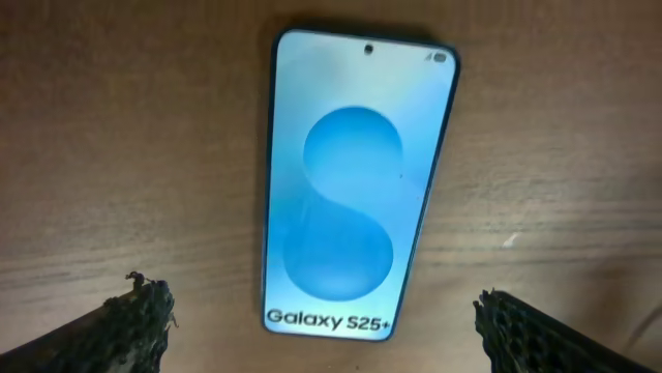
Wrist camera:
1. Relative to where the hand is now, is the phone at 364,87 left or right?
right
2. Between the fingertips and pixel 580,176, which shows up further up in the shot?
pixel 580,176
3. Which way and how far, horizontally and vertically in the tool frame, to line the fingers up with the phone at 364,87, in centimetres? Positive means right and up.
(1.4, 4.8)
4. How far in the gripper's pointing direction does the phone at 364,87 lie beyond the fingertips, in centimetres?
7.0
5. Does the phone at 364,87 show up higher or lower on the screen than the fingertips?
higher
